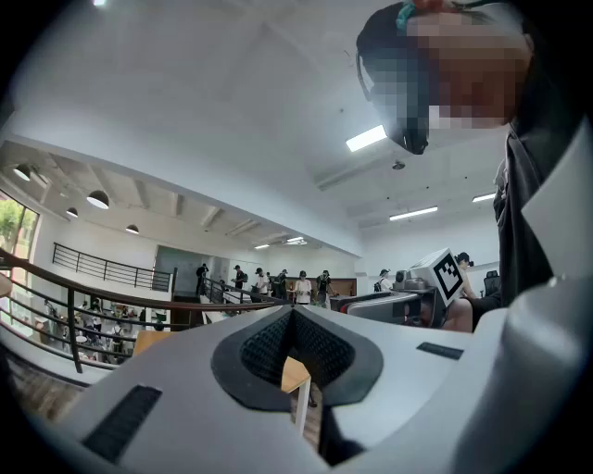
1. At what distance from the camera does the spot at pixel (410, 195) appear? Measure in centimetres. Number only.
278.5
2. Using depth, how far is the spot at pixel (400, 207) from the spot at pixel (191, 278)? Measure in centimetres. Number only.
794.1
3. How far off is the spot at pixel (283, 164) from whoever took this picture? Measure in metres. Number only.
2.147
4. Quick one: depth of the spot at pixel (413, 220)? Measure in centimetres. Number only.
349.2
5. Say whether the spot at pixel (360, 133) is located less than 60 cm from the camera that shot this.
No.
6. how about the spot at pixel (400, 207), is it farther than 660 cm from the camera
No.
